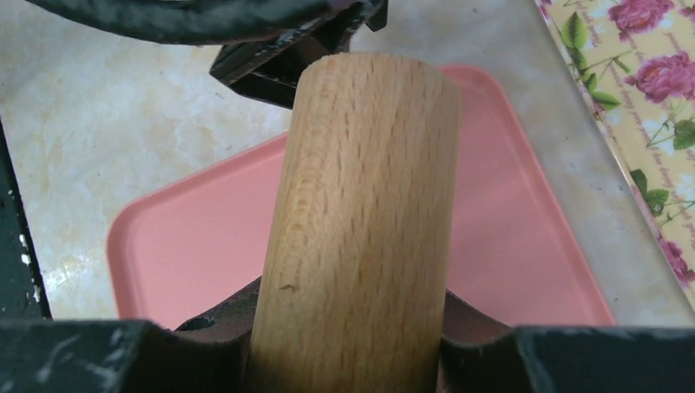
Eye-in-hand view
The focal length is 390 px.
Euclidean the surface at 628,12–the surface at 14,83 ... 50.7 cm.
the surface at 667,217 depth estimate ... 22.3 cm.
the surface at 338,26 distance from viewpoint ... 14.6 cm.
